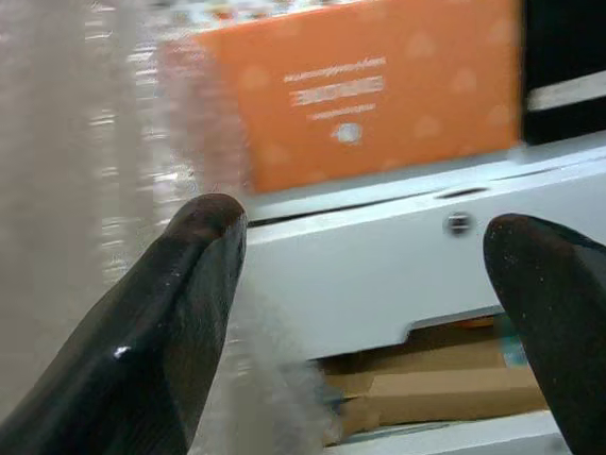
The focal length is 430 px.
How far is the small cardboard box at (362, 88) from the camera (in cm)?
32.4
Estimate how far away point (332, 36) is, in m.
0.309
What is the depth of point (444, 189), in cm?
36.6
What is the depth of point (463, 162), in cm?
36.3
